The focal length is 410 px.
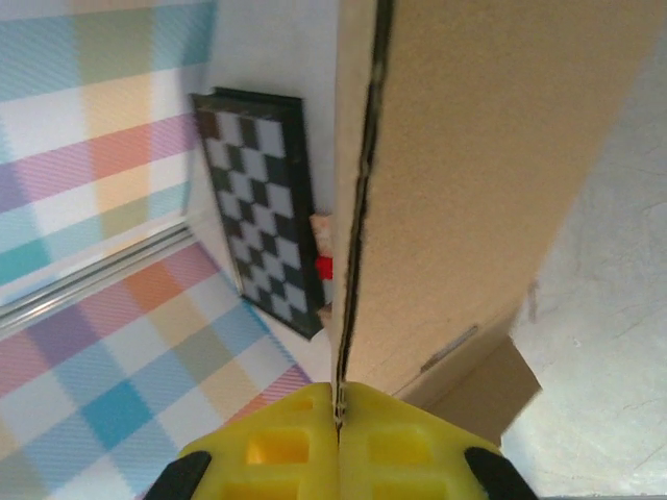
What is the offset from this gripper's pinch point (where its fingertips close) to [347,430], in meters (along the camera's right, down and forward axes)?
(0.002, -0.004, -0.023)

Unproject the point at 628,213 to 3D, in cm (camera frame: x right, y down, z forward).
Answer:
(21.8, -2.8, 29.4)

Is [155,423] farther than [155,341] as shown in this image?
No

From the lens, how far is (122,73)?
19.25 inches

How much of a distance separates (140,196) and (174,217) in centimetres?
14.3

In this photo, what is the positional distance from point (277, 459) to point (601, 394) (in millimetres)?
413

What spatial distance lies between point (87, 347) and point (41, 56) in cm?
51.6

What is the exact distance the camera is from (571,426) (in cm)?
41.7

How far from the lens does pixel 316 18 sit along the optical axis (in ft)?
1.32

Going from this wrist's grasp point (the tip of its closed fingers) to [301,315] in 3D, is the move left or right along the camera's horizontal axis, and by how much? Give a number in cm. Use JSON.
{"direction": "left", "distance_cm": 4.2}

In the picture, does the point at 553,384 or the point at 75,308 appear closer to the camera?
the point at 553,384

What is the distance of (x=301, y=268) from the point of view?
1.822ft

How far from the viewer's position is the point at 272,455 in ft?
0.24

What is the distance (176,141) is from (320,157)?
29.7 cm

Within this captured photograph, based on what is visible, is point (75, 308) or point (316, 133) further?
point (75, 308)

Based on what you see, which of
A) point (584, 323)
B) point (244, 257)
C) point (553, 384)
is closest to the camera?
point (584, 323)

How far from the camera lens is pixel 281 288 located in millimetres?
617

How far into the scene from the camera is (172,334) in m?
0.80

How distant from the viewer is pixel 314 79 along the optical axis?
1.444 ft

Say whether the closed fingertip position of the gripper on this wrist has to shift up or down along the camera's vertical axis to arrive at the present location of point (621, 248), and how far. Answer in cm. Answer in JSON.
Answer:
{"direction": "up", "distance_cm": 3.7}

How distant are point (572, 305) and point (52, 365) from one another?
789 mm

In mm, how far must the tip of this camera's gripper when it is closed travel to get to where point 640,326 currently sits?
341

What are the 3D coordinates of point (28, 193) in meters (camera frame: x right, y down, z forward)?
(-0.399, -0.077, 0.539)

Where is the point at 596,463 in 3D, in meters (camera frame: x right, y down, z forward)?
(0.276, 0.218, 0.418)

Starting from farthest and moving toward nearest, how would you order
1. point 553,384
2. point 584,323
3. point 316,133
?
1. point 316,133
2. point 553,384
3. point 584,323

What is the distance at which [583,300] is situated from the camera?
348 mm

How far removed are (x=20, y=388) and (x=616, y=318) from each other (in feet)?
2.75
